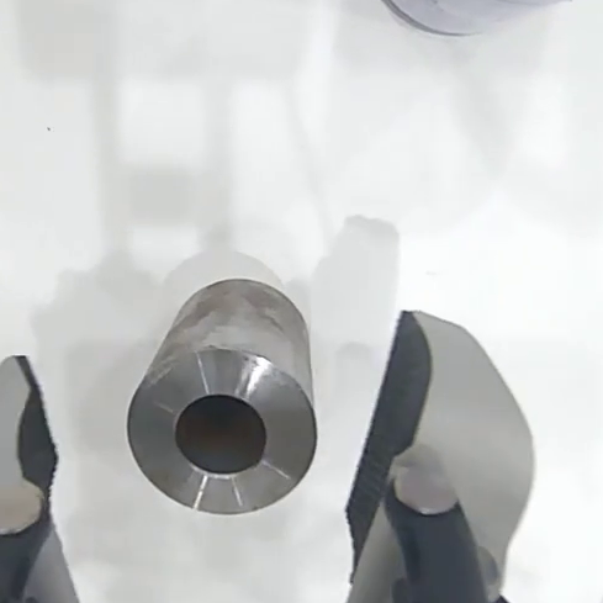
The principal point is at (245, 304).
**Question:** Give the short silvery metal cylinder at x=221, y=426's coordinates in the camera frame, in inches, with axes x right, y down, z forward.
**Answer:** (-0.1, 0.7, 4.9)

